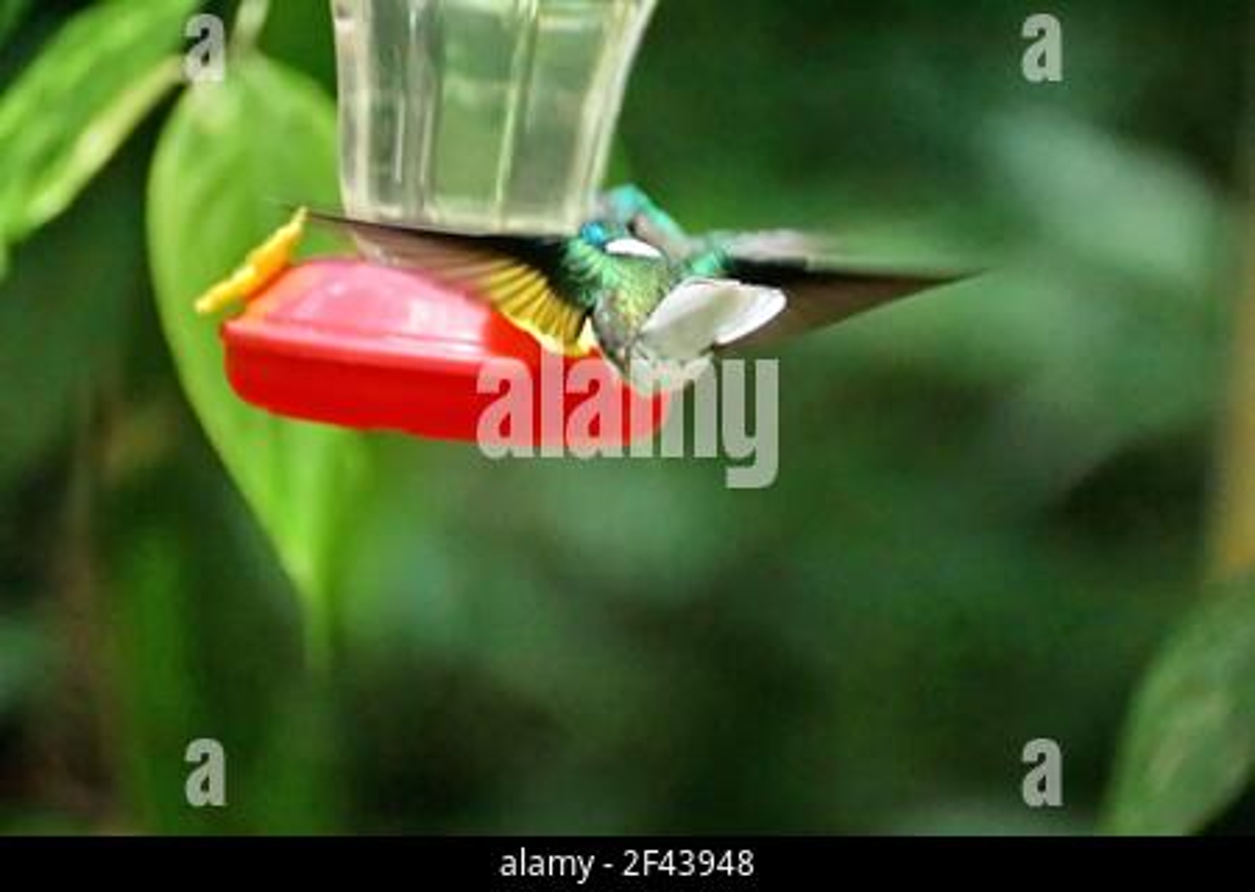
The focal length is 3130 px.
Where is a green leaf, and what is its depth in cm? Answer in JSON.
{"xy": [204, 243], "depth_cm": 87.2}
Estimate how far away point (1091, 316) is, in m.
0.889
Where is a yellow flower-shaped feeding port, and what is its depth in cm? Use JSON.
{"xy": [257, 268], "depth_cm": 82.6}
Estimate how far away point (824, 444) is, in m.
0.891
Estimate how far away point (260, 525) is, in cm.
88.7
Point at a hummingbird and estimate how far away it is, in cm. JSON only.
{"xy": [648, 282], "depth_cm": 83.3}
